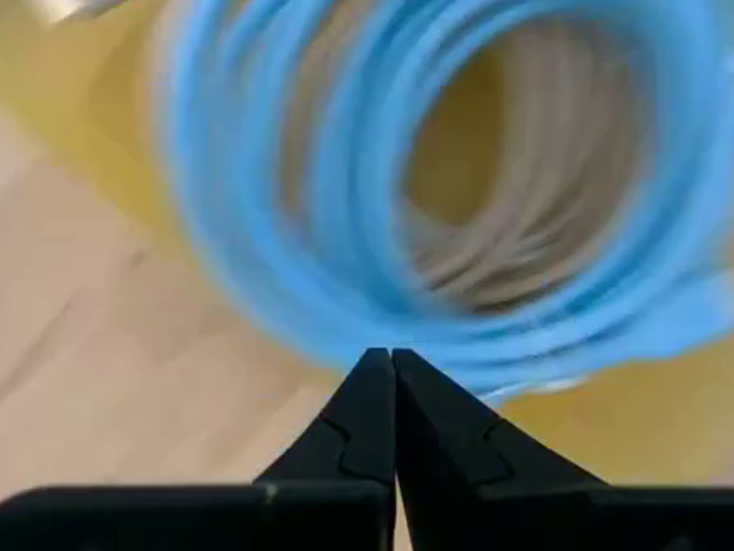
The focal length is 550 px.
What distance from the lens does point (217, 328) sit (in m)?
0.214

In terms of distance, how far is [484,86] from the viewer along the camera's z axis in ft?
0.616

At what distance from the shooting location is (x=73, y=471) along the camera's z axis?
8.37 inches

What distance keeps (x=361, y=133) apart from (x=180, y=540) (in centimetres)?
13.2

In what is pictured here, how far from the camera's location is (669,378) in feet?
0.746

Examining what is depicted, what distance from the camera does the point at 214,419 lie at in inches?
8.49

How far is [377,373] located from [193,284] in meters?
0.140

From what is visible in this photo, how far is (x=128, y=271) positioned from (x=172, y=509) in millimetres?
196

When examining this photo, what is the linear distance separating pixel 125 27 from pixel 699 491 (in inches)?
9.22

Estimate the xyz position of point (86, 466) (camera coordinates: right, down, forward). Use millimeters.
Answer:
(-114, 77, 213)

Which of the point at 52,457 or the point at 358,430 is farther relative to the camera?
the point at 52,457

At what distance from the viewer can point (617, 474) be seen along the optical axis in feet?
0.746

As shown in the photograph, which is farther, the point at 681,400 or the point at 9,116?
the point at 681,400

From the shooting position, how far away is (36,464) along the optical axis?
211 millimetres

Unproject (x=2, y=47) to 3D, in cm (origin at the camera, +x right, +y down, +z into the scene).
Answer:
(-14.3, -8.9, 20.3)

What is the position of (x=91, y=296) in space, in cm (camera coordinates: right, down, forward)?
(-11.0, 0.8, 21.1)

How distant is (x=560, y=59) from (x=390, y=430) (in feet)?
0.475

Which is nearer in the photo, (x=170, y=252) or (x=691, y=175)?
(x=691, y=175)

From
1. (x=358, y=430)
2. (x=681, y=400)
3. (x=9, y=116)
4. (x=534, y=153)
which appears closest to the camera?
(x=358, y=430)

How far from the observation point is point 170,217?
211 mm

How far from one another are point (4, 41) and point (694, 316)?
0.260 meters

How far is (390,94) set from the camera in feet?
0.509

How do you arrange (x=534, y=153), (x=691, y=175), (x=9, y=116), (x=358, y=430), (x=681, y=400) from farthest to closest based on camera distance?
(x=681, y=400), (x=9, y=116), (x=534, y=153), (x=691, y=175), (x=358, y=430)
